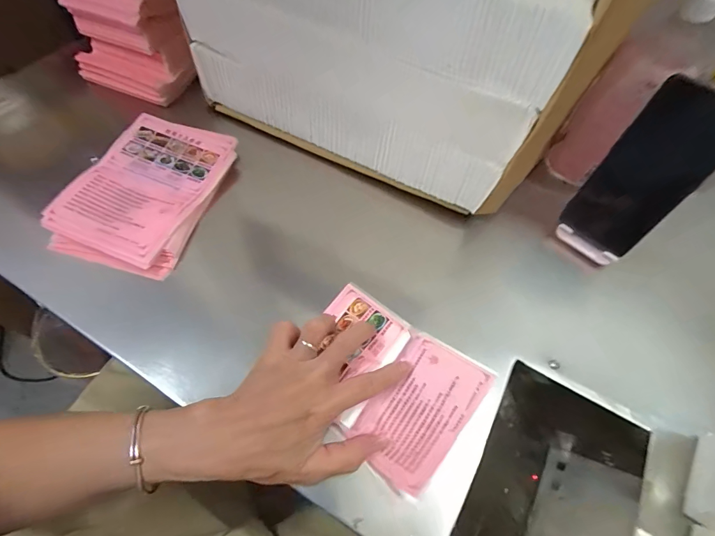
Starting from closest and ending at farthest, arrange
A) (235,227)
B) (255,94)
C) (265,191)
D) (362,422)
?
(362,422) → (255,94) → (265,191) → (235,227)

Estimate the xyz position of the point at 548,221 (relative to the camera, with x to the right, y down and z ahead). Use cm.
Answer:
(22.3, -5.4, 43.9)

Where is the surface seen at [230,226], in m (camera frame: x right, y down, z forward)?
(-0.230, -0.074, 0.678)

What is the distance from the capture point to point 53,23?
66.3 centimetres

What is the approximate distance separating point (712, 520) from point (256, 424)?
1.119ft

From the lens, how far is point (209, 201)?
0.41m

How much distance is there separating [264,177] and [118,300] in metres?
0.42

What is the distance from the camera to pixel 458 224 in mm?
459

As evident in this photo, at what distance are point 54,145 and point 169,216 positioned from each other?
511 millimetres

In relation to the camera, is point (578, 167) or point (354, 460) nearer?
point (354, 460)

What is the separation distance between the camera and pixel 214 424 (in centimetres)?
26.9

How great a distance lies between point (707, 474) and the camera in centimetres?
29.6

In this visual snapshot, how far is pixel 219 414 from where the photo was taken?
27.4cm

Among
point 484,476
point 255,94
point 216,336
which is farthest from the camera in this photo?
point 216,336

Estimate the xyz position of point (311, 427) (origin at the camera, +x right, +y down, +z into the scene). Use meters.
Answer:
(-0.035, 0.120, 0.280)

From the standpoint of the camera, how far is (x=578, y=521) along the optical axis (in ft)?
1.34

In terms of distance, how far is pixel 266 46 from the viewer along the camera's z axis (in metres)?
0.37

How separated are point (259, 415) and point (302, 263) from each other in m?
0.51

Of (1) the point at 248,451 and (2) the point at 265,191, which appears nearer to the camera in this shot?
(1) the point at 248,451

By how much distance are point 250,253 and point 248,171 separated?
21.8 cm

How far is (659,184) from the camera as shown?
0.35m

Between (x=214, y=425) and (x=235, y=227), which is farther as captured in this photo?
(x=235, y=227)

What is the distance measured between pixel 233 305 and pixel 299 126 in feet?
1.62
